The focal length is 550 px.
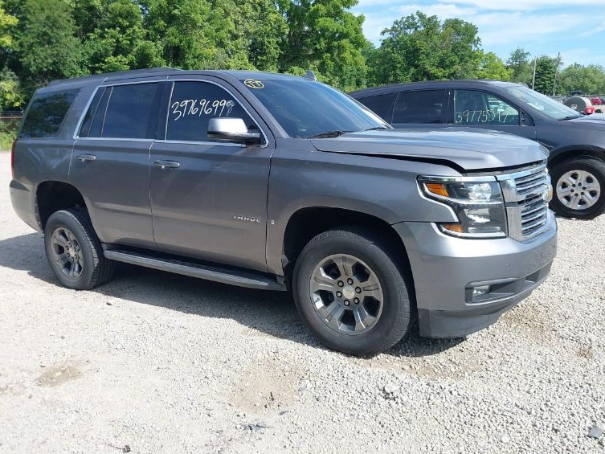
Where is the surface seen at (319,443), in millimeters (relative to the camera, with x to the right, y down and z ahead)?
(87, 1120, 2898)

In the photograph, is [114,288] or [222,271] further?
[114,288]

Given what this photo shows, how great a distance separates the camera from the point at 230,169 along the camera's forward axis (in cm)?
415

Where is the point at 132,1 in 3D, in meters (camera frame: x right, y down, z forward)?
(-9.70, -12.85, 31.26)

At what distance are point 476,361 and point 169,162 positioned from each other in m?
2.76

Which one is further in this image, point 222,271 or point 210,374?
point 222,271

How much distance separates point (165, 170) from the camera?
14.8ft

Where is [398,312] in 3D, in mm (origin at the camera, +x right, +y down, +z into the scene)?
(602, 541, 3508)

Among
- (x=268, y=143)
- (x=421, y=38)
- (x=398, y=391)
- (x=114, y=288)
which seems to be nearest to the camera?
(x=398, y=391)

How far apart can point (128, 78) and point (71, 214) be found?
144 centimetres

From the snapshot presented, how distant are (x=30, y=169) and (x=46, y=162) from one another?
0.30 metres

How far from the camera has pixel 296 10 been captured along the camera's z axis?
41.9 meters

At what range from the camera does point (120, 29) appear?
30414mm

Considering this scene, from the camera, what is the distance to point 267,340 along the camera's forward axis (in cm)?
410

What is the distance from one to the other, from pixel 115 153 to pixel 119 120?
0.36m

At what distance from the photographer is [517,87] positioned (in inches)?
322

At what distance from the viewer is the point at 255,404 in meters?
3.28

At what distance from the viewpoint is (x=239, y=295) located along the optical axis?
5203 millimetres

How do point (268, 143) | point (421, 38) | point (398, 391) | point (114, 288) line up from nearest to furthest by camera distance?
point (398, 391), point (268, 143), point (114, 288), point (421, 38)

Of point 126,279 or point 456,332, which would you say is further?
point 126,279

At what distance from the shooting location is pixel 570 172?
7535mm

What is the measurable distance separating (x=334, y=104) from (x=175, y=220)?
66.3 inches

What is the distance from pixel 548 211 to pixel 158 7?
30.4 m
